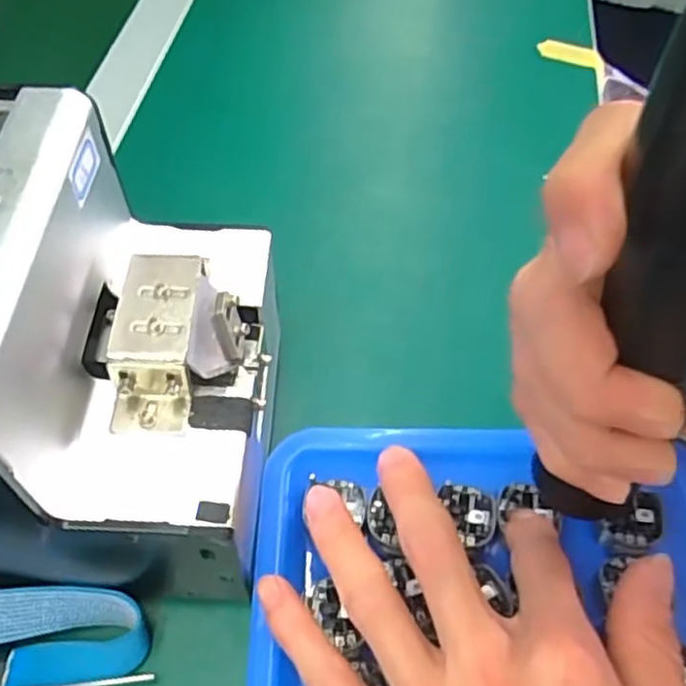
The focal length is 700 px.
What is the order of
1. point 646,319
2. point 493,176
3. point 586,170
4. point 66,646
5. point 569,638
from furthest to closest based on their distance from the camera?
point 493,176 > point 66,646 > point 569,638 > point 646,319 > point 586,170

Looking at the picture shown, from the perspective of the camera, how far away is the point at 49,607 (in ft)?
0.85

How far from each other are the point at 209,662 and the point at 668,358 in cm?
19.9

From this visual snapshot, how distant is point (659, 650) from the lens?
0.22 metres

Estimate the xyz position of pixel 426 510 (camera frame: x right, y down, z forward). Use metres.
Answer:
(0.027, 0.054, 0.235)

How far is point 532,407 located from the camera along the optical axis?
0.20 meters

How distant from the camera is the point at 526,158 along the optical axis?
1.422 ft

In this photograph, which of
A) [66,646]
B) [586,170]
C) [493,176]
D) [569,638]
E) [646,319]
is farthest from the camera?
[493,176]

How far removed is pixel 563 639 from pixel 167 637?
149mm

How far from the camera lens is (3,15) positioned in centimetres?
162.8

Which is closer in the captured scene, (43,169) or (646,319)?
(646,319)

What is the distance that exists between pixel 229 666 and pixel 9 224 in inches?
7.02

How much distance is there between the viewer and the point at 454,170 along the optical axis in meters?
0.43

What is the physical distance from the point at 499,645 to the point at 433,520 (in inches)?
1.61

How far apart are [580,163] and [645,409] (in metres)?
0.06

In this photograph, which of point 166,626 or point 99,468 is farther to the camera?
point 166,626

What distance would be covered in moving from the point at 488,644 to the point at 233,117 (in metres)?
0.35

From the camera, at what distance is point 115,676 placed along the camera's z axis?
0.26m

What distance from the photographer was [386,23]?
20.58 inches

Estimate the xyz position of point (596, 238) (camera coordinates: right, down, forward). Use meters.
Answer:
(0.053, -0.022, 0.148)

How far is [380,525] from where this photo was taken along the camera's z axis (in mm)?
280

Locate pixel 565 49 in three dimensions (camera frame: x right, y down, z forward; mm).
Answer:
(154, -203, 475)

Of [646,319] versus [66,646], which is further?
[66,646]
